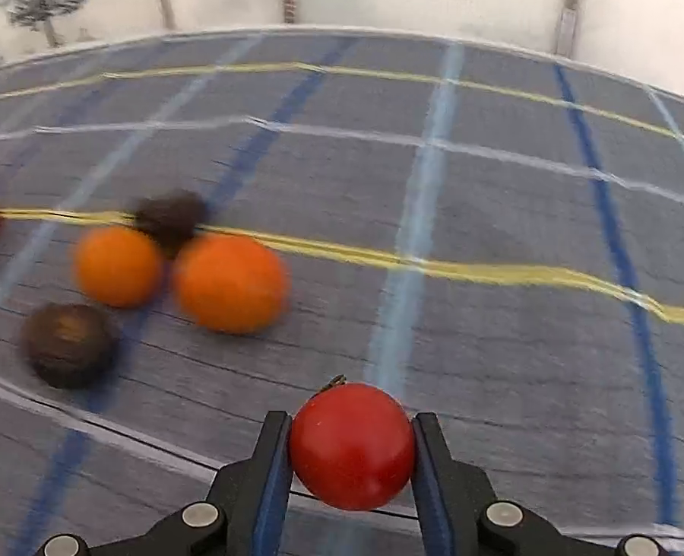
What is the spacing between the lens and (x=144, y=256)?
18.2 cm

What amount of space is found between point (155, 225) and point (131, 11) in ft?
3.981

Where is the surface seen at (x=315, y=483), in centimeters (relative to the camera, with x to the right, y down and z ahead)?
(-0.6, 4.6, 9.8)

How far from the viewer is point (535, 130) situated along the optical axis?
0.291 m

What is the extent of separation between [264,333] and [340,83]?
0.243 metres

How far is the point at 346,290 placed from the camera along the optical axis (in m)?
0.193

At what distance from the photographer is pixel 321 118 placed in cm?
30.2

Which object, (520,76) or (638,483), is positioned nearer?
(638,483)

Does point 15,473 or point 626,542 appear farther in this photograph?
point 15,473

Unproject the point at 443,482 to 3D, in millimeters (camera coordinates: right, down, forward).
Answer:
(20, 39, 82)

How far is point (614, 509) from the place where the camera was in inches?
4.74

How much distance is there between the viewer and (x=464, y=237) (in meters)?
0.213

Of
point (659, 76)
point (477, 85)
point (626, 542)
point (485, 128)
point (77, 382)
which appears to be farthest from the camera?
point (659, 76)

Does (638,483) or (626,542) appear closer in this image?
(626,542)

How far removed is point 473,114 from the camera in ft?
0.999

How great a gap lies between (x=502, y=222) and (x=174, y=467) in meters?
0.182

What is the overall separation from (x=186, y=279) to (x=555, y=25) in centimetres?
76.2

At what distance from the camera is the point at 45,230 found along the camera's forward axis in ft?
0.774

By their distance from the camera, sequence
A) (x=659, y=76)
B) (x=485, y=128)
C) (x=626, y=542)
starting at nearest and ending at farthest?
(x=626, y=542), (x=485, y=128), (x=659, y=76)

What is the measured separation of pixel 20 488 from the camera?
13.0cm

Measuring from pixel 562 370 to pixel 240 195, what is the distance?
179mm

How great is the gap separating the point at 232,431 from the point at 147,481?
0.035 m

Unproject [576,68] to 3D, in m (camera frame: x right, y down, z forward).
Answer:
(0.231, -0.212, 0.390)
